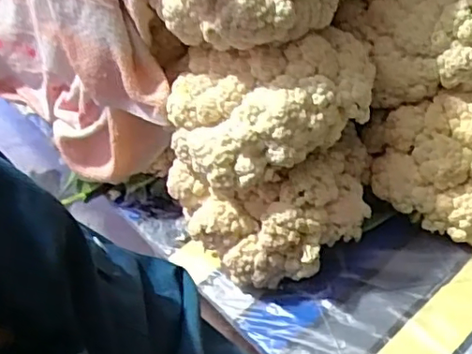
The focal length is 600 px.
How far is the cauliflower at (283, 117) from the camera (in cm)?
51.4
